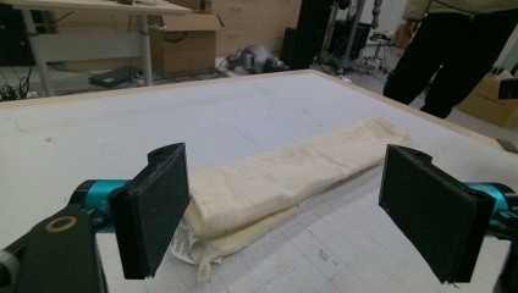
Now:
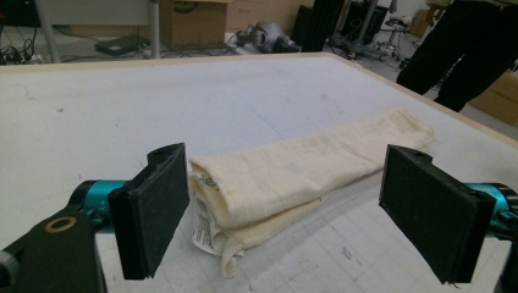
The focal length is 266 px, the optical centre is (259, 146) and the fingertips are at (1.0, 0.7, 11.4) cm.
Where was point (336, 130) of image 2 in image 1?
[313, 140]
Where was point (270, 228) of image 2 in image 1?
[247, 236]
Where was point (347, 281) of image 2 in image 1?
[323, 281]
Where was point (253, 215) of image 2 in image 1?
[227, 222]
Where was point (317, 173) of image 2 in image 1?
[292, 181]
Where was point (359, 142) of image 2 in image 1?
[336, 150]
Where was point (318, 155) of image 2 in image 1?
[295, 165]
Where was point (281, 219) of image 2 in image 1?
[258, 226]
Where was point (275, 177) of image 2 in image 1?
[251, 187]
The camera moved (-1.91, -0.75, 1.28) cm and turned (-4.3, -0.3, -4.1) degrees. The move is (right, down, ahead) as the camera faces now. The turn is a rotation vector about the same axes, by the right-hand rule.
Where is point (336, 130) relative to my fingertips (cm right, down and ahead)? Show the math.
Match in image 1: (313, 140)
Lens distortion: small
With the camera's turn undone = (313, 140) rotated by (4.3, 0.3, 4.1) degrees = (316, 124)
Disparity in x = 316 - 336 = -20 px
Pixels from centre = 316 - 259 = 57 px
Depth = (focal length × move right - pixels from centre × move ahead) / disparity = (266 × (-1.91) - 57 × 1.28) / (-20) = (-508.06 - 72.96) / (-20) = -581.02 / (-20) = 29.1 cm
Right of the camera = (x - centre x) × depth / focal length = (336 - 259) × 29.1 / 266 = 8.4 cm
Down from the camera = (y - centre y) × depth / focal length = (130 - 146) × 29.1 / 266 = -1.8 cm
From the fingertips = (right, down, depth) - fingertips = (8.4, -1.8, 29.1) - (1.0, 0.7, 11.4) = (7.4, -2.5, 17.7) cm
If I closed now, would that point be between the fingertips? no
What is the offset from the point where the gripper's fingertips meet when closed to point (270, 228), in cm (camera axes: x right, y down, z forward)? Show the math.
Match in image 1: (247, 236)
Lens distortion: small
With the camera's turn undone = (247, 236) rotated by (4.3, 0.3, 4.1) degrees = (243, 213)
Disparity in x = 243 - 270 = -27 px
Pixels from centre = 243 - 259 = -16 px
Depth = (focal length × move right - pixels from centre × move ahead) / disparity = (266 × (-1.91) - (-16) × 1.28) / (-27) = (-508.06 - (-20.48)) / (-27) = -487.58 / (-27) = 18.1 cm
Right of the camera = (x - centre x) × depth / focal length = (270 - 259) × 18.1 / 266 = 0.7 cm
Down from the camera = (y - centre y) × depth / focal length = (228 - 146) × 18.1 / 266 = 5.6 cm
From the fingertips = (right, down, depth) - fingertips = (0.7, 5.6, 18.1) - (1.0, 0.7, 11.4) = (-0.3, 4.9, 6.7) cm
If I closed now, would that point be between the fingertips? no
